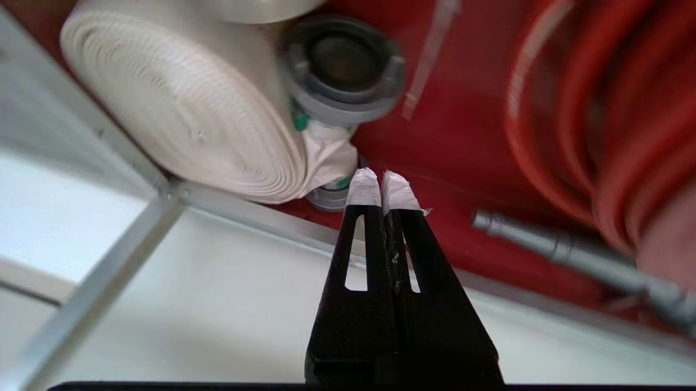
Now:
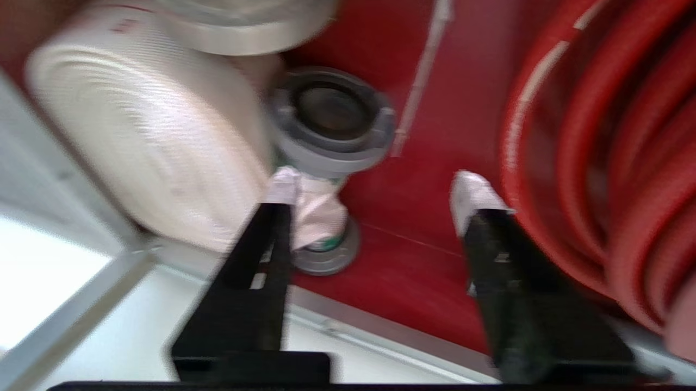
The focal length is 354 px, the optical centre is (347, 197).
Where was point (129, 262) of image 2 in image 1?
[163, 206]
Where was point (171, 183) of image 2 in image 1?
[196, 135]
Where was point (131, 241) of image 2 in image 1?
[162, 187]
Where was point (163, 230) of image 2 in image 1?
[189, 176]
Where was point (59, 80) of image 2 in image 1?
[87, 46]
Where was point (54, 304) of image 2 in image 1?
[100, 243]
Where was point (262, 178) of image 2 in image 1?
[282, 129]
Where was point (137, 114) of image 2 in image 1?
[162, 74]
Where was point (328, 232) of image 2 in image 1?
[342, 173]
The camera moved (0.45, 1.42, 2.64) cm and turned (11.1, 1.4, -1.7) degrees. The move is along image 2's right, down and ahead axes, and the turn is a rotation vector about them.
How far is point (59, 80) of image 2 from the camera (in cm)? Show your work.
Same point in image 1: (87, 46)
Lens distortion: small
Without the rotation = (87, 46) rotated by (-11.1, -1.4, 1.7) degrees = (94, 113)
Parallax in x = 94 − 59 = 35 px
Pixels from centre = 94 − 347 = -253 px
Depth = (focal length × move right − pixels from centre × move ahead) / parallax = (354 × 0.45 − (-253) × 2.64) / 35 = (159.3 − (-667.92)) / 35 = 827.22 / 35 = 23.6 cm
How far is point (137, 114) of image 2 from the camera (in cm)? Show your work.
Same point in image 1: (162, 74)
Lens distortion: small
Without the rotation = (162, 74) rotated by (-11.1, -1.4, 1.7) degrees = (163, 141)
Parallax in y = 141 − 114 = 27 px
Pixels from centre = 141 − 197 = -56 px
Depth = (focal length × move down − pixels from centre × move ahead) / parallax = (354 × 1.42 − (-56) × 2.64) / 27 = (502.68 − (-147.84)) / 27 = 650.52 / 27 = 24.1 cm
